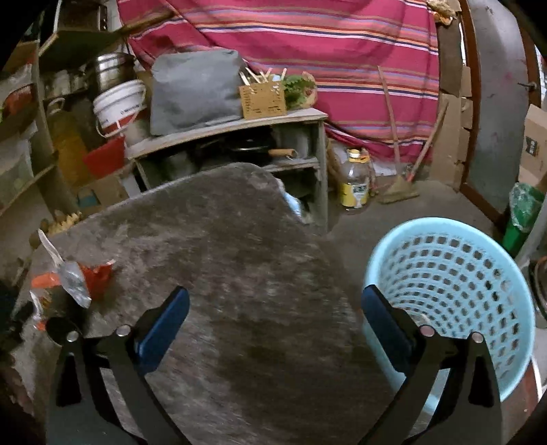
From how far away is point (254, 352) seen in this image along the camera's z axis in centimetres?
14.6

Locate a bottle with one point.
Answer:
(356, 178)

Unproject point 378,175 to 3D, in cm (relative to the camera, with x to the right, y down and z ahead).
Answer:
(67.6, -32.2, 123.0)

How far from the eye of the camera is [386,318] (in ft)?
0.254

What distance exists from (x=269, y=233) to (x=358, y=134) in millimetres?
1097

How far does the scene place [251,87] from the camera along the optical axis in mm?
614

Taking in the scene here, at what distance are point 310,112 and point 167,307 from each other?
79.1cm

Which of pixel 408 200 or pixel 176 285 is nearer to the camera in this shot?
pixel 176 285

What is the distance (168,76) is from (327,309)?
0.912m

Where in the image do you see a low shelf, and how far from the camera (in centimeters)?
[239,127], 65.7 centimeters

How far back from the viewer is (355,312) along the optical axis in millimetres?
166

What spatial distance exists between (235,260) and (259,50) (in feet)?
3.387

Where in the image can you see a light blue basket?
(455, 284)

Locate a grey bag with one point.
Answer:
(195, 89)

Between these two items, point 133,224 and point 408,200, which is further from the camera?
point 408,200

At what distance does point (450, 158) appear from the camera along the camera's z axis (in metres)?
1.075

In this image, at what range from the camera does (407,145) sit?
1110 mm

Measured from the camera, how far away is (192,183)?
41.1 centimetres

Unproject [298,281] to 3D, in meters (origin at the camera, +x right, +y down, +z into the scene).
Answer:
(0.023, 0.053, 0.194)

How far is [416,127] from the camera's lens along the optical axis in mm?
1040

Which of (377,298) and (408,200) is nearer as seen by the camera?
(377,298)
